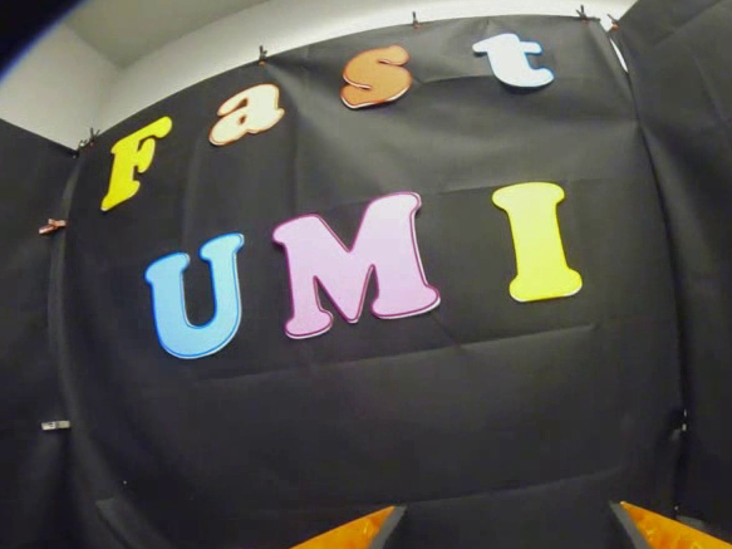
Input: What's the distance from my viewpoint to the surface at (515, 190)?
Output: 84.8 cm
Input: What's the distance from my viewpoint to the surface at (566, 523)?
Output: 66.3 cm
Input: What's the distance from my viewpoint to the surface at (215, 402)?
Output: 93.2 cm
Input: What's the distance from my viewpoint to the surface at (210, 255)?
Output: 103.2 cm
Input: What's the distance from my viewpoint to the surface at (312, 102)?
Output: 110.2 cm
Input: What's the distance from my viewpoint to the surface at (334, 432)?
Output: 83.1 cm
